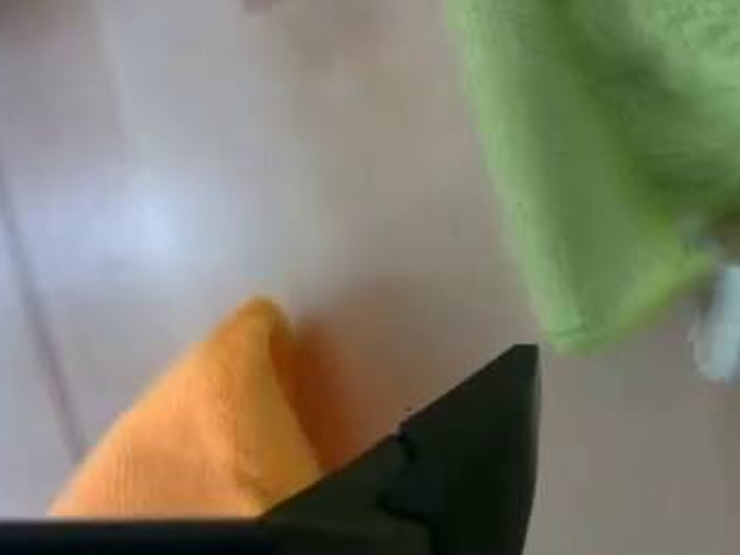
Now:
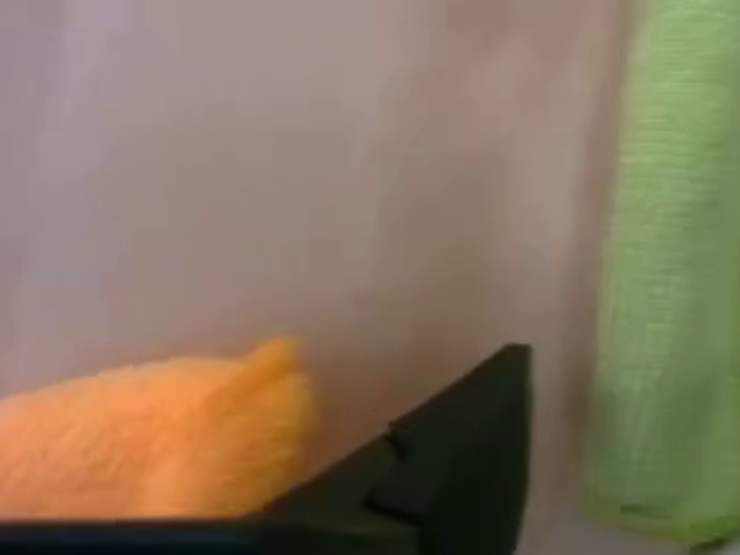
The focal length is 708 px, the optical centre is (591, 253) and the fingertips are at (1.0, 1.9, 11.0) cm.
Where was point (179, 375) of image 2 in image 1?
[195, 357]
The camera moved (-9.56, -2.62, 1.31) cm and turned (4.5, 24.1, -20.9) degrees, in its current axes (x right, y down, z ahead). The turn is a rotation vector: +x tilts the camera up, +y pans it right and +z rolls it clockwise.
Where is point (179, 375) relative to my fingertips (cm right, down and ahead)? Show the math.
Same point in image 1: (195, 357)
Lens distortion: small
With the camera's turn undone = (195, 357) rotated by (-4.5, -24.1, 20.9) degrees = (-393, 184)
Shift in x = -393 - 179 = -572 px
Pixels from centre = -393 - 591 = -984 px
Depth = (focal length * move right - pixels from centre * move ahead) / shift = (708 * (-9.56) - (-984) * 1.31) / (-572) = (-6768.48 - (-1289.04)) / (-572) = -5479.44 / (-572) = 9.6 cm
Right of the camera = (x - centre x) * depth / focal length = (179 - 591) * 9.6 / 708 = -5.6 cm
Down from the camera = (y - centre y) * depth / focal length = (375 - 253) * 9.6 / 708 = 1.7 cm
Offset = (right, down, depth) - fingertips = (-5.6, 1.7, 9.6) - (1.0, 1.9, 11.0) = (-6.6, -0.2, -1.4) cm
Between the fingers? no
